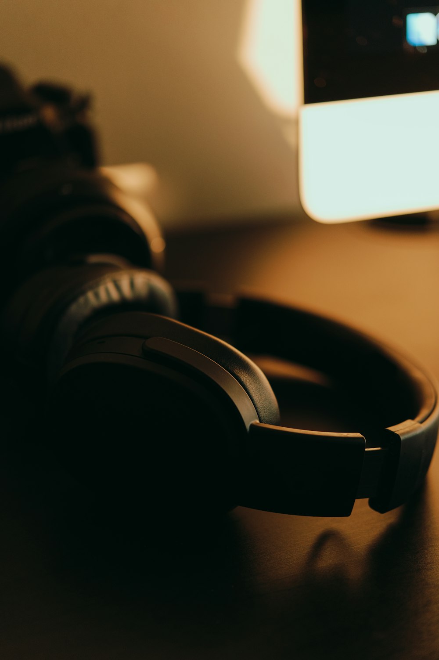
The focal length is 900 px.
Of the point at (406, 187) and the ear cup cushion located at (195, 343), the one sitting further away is the point at (406, 187).
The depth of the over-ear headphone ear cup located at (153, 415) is 14 in.
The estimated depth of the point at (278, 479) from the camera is 14 in.
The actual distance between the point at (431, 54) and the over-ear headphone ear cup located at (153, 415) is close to 9 in.
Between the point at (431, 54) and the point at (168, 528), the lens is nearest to the point at (168, 528).
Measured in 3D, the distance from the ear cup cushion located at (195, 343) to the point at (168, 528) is 3 in.
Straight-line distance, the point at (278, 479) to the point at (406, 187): 8 in.
